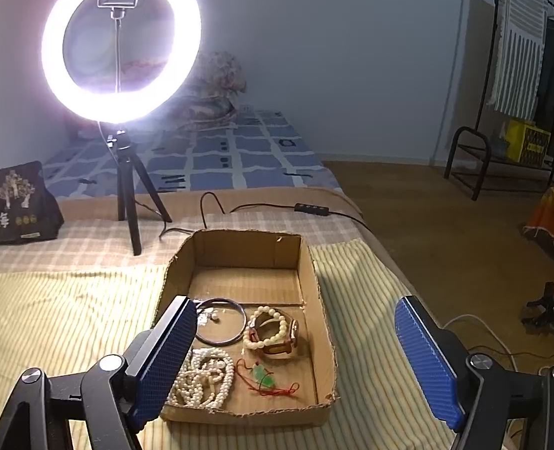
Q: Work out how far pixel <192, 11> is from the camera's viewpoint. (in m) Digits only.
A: 0.352
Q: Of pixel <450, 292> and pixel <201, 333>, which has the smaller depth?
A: pixel <201, 333>
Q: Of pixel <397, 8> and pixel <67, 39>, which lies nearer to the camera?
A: pixel <67, 39>
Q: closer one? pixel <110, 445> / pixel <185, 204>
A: pixel <110, 445>
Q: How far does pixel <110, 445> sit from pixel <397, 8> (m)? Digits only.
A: 2.060
